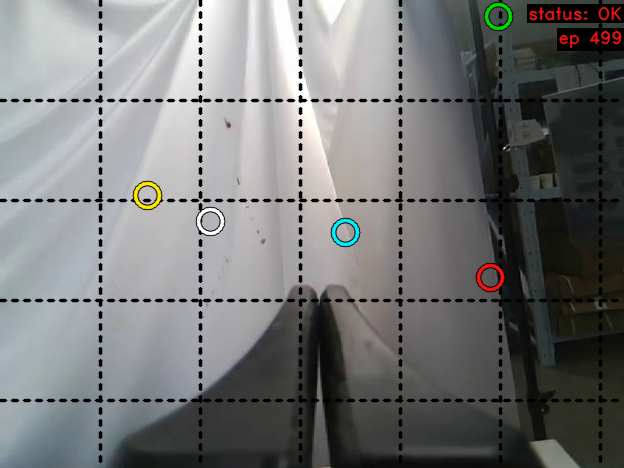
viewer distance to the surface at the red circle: 96.1 cm
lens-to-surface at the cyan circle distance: 87.8 cm
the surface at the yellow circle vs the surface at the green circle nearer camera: The surface at the yellow circle
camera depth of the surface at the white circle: 91.0 cm
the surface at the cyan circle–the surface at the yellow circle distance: 37.9 cm
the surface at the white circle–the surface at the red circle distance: 56.3 cm
